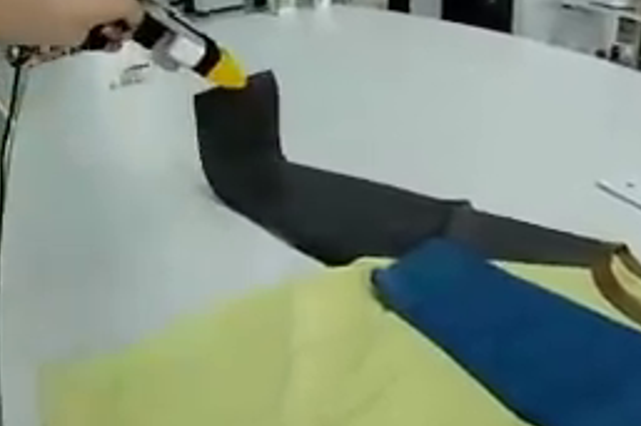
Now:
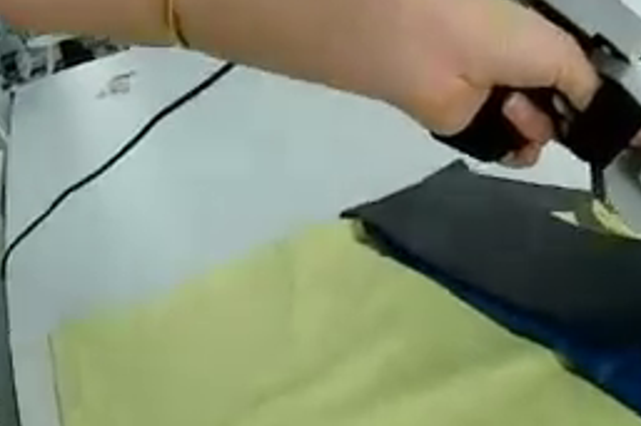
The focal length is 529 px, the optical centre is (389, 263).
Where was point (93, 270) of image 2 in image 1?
[86, 299]
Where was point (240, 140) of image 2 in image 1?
hidden
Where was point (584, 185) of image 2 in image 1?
[601, 235]
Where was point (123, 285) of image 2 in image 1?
[115, 321]
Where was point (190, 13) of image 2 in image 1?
moved
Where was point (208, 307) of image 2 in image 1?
[201, 357]
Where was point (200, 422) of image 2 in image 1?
out of view
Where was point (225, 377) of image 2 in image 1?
out of view
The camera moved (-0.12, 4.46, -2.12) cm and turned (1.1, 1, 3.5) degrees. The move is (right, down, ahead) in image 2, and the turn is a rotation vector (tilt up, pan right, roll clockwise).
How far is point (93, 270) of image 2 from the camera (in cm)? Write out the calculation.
In image 1: (86, 299)
Lens distortion: too large to triangulate
Depth ≈ 38.1 cm
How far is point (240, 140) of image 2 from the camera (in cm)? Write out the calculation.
In image 1: hidden, so can't triangulate
Depth ≈ 61.2 cm
